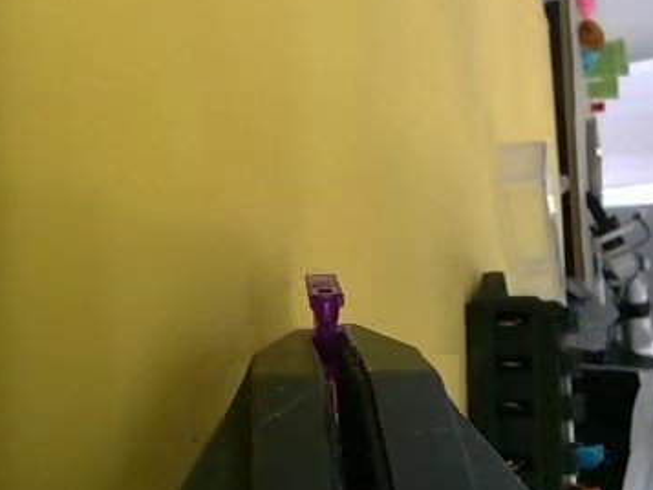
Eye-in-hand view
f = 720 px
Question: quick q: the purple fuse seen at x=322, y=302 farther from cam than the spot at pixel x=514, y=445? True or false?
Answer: False

